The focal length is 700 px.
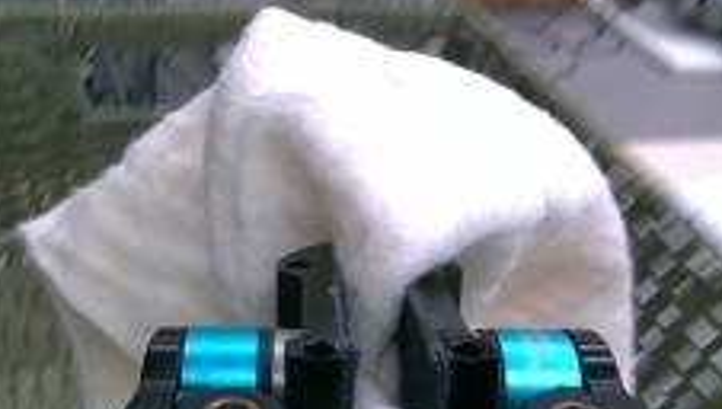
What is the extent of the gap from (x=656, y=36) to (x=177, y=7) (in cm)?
240.2

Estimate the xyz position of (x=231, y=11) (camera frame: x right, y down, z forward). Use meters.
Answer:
(-0.054, -0.079, 0.290)

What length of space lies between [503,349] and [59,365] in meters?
0.237

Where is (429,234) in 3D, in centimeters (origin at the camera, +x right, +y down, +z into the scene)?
(0.9, 0.4, 9.8)

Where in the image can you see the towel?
(400,177)

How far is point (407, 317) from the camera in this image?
3.70 inches

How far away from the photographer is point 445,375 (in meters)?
0.080

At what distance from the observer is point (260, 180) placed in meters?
0.122

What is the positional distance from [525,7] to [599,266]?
2.568m

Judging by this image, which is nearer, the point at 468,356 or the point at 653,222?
the point at 468,356

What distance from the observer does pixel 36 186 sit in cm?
30.5

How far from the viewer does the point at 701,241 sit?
0.208 m

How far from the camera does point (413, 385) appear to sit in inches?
3.58

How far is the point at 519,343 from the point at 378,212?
26 mm

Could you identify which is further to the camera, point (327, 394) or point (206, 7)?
point (206, 7)

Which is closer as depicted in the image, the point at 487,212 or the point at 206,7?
the point at 487,212

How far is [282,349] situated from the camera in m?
0.084

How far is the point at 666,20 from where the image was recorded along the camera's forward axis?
2.524 metres
